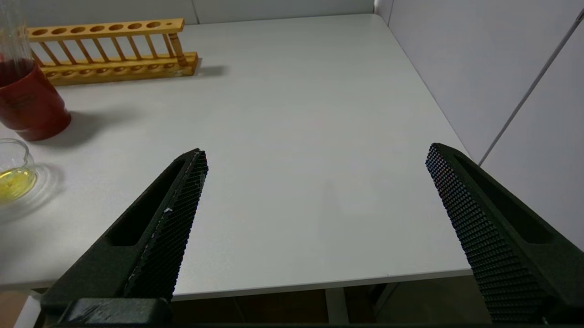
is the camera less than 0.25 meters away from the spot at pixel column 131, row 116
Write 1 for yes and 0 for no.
0
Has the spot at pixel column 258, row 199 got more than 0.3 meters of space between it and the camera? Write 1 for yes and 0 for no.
1
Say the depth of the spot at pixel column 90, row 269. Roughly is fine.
0.07 meters.
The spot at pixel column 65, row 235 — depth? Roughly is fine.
0.33 meters.
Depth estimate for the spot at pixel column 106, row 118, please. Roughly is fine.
0.48 meters.
